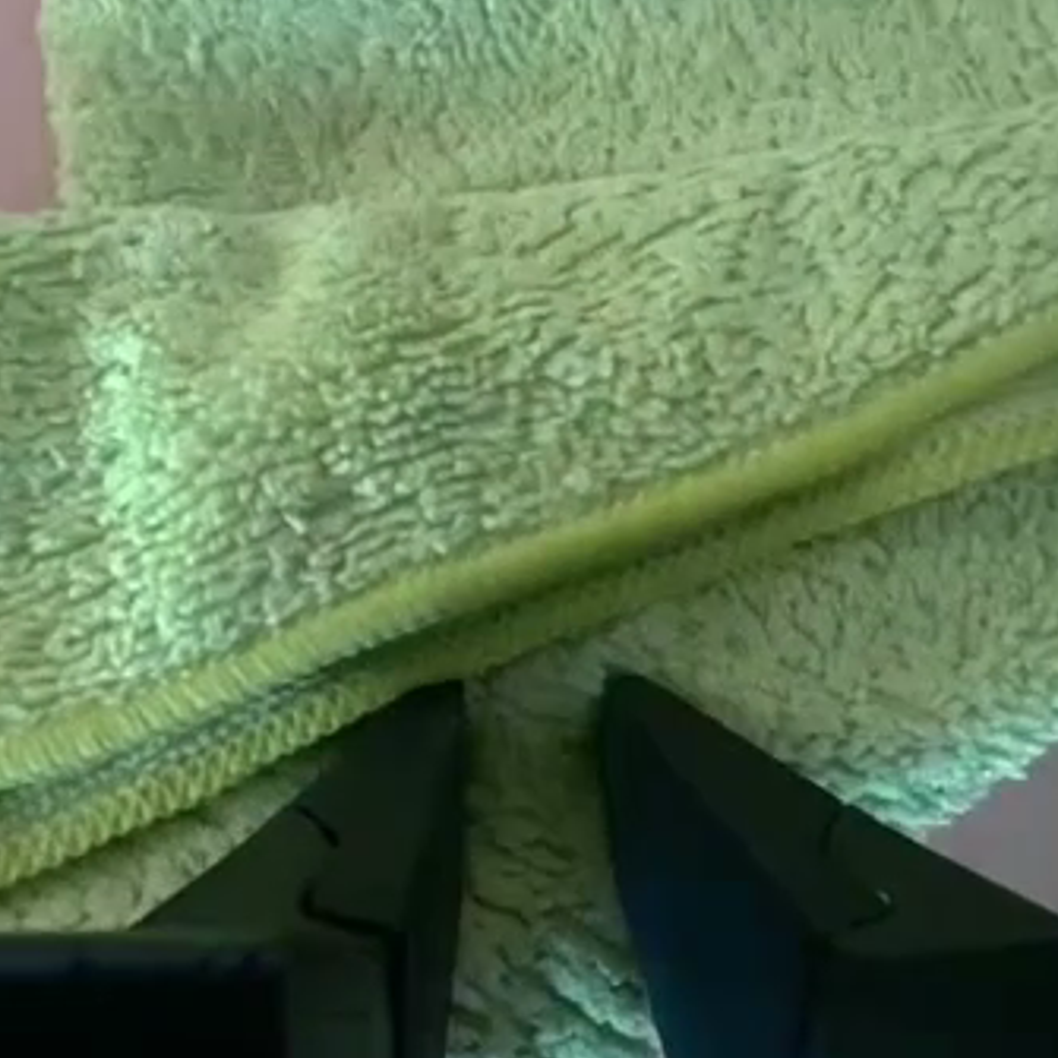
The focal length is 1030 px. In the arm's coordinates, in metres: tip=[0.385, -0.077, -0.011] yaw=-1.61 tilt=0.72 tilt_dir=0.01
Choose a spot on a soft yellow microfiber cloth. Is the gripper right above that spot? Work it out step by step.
Soft yellow microfiber cloth: at (595, 320)
Spot straight below the gripper: (547, 727)
Error right in the picture: about 0.006 m
Error up in the picture: about 0.040 m
Picture right, in the arm's axes = (cos(yaw), sin(yaw)) = (cos(-1.61), sin(-1.61)) = (-0.039, -0.999)
Picture up, in the arm's axes = (-sin(yaw), cos(yaw)) = (0.999, -0.039)
Move = error right * picture right + error up * picture up = 0.006 * (-0.039, -0.999) + 0.040 * (0.999, -0.039) = (0.040, -0.008) m
New position = tip + move = (0.385, -0.077) + (0.040, -0.008) = (0.425, -0.085) m
Length of the move = sqrt(0.040^2 + (-0.008)^2) = 0.041 m
Lined up (within 0.02 m)? 0.041 >= 0.02, so no
